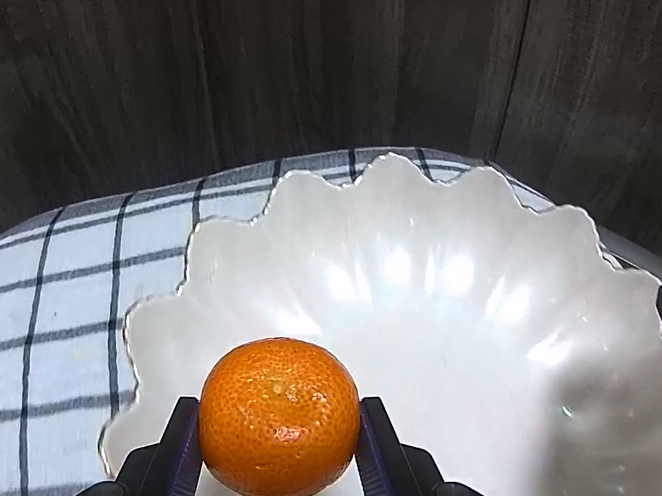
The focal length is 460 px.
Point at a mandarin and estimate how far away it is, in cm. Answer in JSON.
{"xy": [277, 419], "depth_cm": 9.9}
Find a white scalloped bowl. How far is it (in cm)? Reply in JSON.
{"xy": [508, 352], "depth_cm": 24.3}
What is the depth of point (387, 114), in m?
0.460
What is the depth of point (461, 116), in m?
0.408
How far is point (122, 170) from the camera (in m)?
0.526
